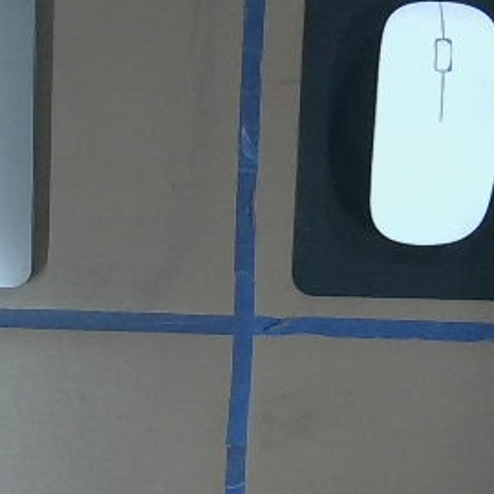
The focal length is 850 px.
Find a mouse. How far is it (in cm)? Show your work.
Location: (441, 72)
Edges: (429, 244), (446, 3)
Size in the image = √((446 − 429)² + (244 − 3)²) = 242 px
Real size ≈ 11.1 cm
Distance from the camera = focal length × real size / size in the image = 850 × 11.1 / 242 = 39.0 cm
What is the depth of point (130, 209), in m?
0.422
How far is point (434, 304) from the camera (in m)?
0.426
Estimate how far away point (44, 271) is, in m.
0.427
